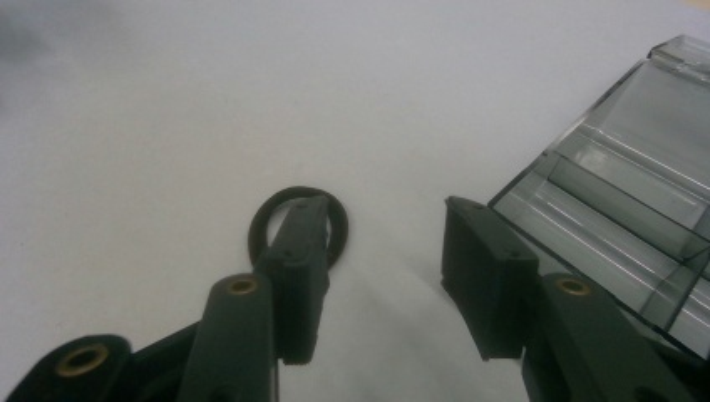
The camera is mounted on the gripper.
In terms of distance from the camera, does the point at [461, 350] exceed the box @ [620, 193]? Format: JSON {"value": false}
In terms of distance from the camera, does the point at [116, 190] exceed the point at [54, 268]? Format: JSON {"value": true}
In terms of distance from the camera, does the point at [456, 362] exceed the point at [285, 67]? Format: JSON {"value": false}
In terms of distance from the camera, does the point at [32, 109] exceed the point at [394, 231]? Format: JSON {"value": true}
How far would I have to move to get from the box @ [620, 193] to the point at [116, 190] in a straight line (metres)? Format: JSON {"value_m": 0.245}
